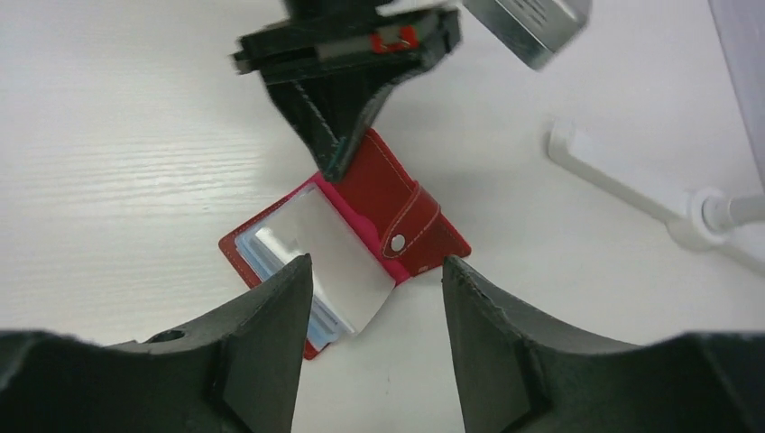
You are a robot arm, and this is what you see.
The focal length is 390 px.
how far forward along the approach axis is the card holder at (383, 203) relative to the finger tips
1: 3 inches
2: 6 inches
=> 1
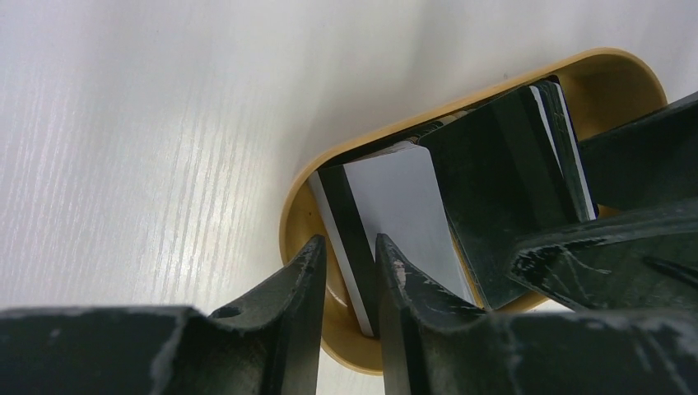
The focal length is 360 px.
how far forward along the approach axis is the wooden tray at (614, 92) relative to the finger tips
1: 3 inches
2: 5 inches
3: 2 inches
=> 1
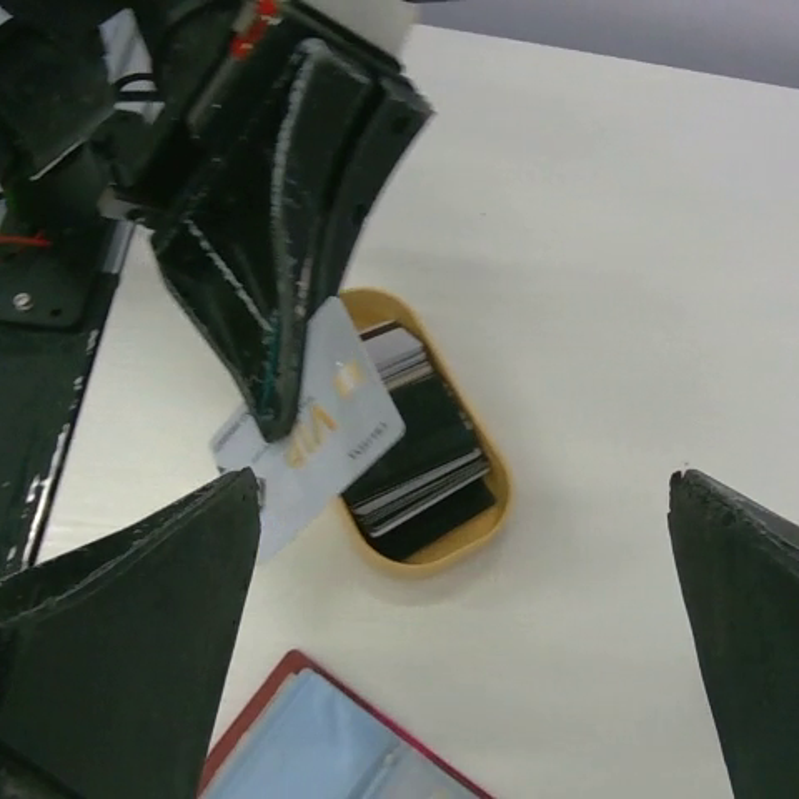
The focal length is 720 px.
how far forward along the approach axis is the pale grey-white credit card at (308, 465) relative to the finger tips
Roughly is fine.
=> 2 inches
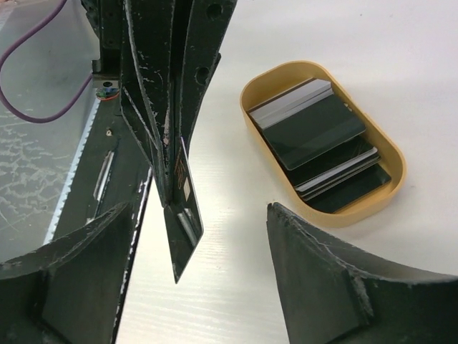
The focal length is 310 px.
how far forward along the approach axis is the black VIP card at (324, 125) relative to the finger tips
1: 3 inches
2: 6 inches
3: 2 inches
=> 2
